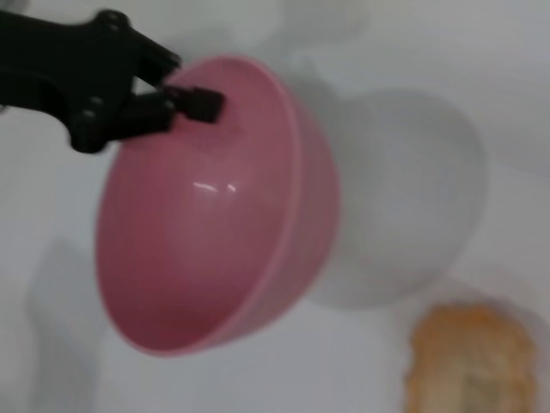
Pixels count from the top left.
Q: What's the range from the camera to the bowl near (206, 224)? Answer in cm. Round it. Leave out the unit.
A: 35
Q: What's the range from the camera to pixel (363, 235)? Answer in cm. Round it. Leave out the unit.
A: 33
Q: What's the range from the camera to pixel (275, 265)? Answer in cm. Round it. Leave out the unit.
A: 23
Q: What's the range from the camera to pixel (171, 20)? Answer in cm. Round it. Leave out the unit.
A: 50
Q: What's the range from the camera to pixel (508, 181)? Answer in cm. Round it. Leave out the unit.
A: 30
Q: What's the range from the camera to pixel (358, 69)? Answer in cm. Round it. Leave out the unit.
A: 37
